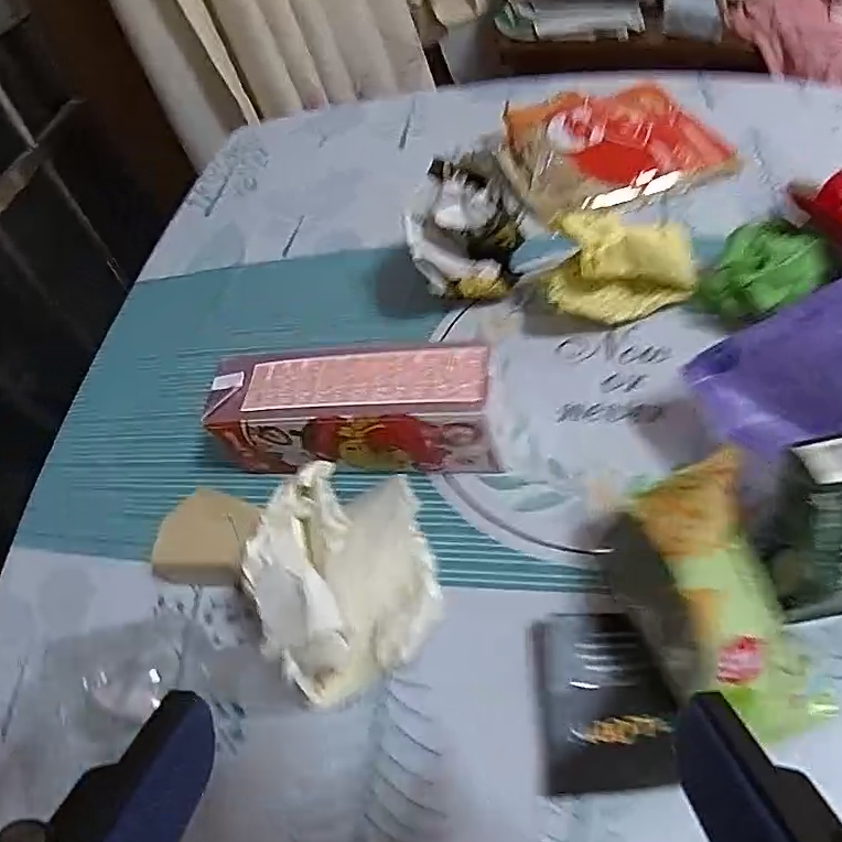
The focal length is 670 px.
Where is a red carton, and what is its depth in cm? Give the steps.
Location: (358, 407)
Endpoints: (349, 349), (350, 465)
Span in the image = √((350 - 349)² + (465 - 349)²) = 116 px
True span ≈ 5.3 cm
Depth = focal length · true span / span in the image = 670 · 5.3 / 116 = 30.6 cm
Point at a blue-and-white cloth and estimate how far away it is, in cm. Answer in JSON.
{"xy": [179, 330], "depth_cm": 41.9}
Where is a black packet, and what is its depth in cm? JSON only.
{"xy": [603, 702], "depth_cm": 24.4}
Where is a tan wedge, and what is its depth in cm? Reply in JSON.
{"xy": [200, 538], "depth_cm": 29.8}
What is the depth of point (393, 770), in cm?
25.2
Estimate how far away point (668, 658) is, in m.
0.226
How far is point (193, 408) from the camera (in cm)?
37.7
